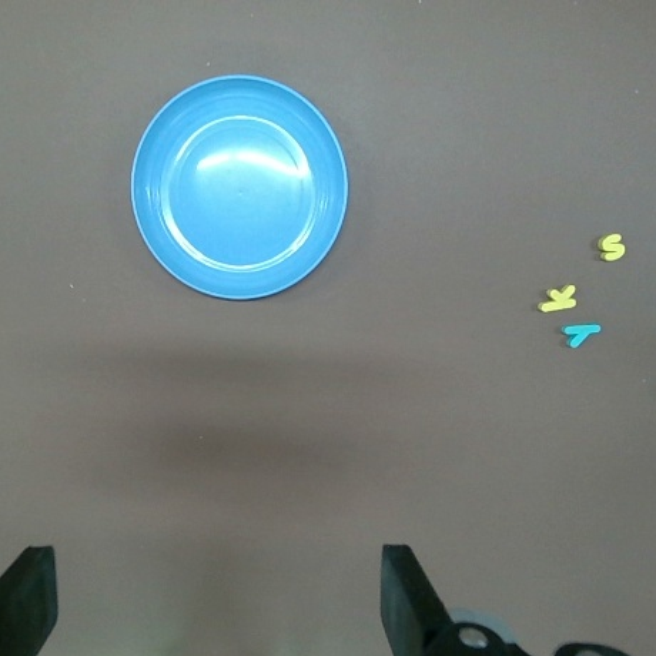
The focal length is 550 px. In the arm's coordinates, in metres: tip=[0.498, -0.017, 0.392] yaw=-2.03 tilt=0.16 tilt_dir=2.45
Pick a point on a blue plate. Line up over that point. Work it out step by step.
Blue plate: at (240, 187)
Where the gripper would land: (259, 312)
Gap right in the image ≈ -0.017 m
Gap up in the image ≈ 0.120 m
Image right, in the arm's axes = (cos(yaw), sin(yaw)) = (cos(-2.03), sin(-2.03)) = (-0.443, -0.896)
Image up, in the arm's axes = (-sin(yaw), cos(yaw)) = (0.896, -0.443)
Move = gap right × image right + gap up × image up = -0.017 × (-0.443, -0.896) + 0.120 × (0.896, -0.443) = (0.115, -0.038) m
New position = tip + move = (0.498, -0.017) + (0.115, -0.038) = (0.613, -0.055) m
Distance to move = √(0.115² + (-0.038)²) = 0.121 m
Lined up to begin with (within 0.02 m)? 0.121 ≥ 0.02, so no
